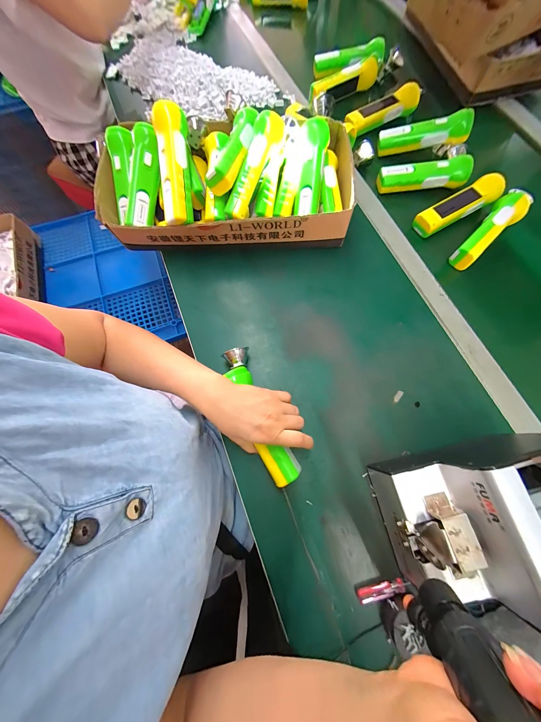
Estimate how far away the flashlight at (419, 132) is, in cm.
49.5
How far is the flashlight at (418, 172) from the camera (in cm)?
47.6
